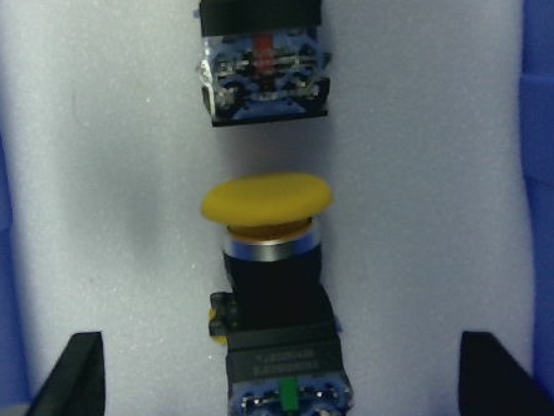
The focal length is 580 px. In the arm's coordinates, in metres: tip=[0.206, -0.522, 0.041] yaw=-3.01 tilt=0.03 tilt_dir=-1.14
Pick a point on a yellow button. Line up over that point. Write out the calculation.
Yellow button: at (268, 200)
Going straight down, the gripper lands at: (286, 334)
Offset right in the picture ~ -0.005 m
Offset up in the picture ~ 0.038 m
Picture right, in the arm's axes = (cos(yaw), sin(yaw)) = (cos(-3.01), sin(-3.01)) = (-0.991, -0.131)
Picture up, in the arm's axes = (-sin(yaw), cos(yaw)) = (0.131, -0.991)
Move = offset right * picture right + offset up * picture up = -0.005 * (-0.991, -0.131) + 0.038 * (0.131, -0.991) = (0.010, -0.037) m
New position = tip + move = (0.206, -0.522) + (0.010, -0.037) = (0.216, -0.559) m
Length of the move = sqrt(0.010**2 + (-0.037)**2) = 0.038 m
Already lined up (within 0.02 m)? 0.038 >= 0.02, so no
